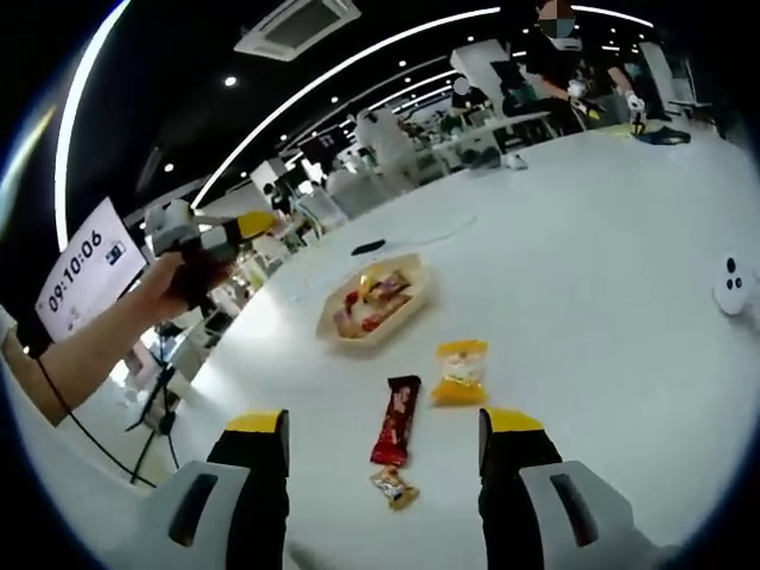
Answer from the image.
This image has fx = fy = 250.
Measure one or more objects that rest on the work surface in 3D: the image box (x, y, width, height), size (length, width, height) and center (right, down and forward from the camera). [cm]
red chocolate bar: [370, 376, 52, 91], [8.9, 3.4, 1.5], [1.8, 12.9, 21.4] cm
yellow snack packet: [431, 341, 57, 66], [6.5, 4.8, 2.1], [7.7, 8.3, 22.1] cm

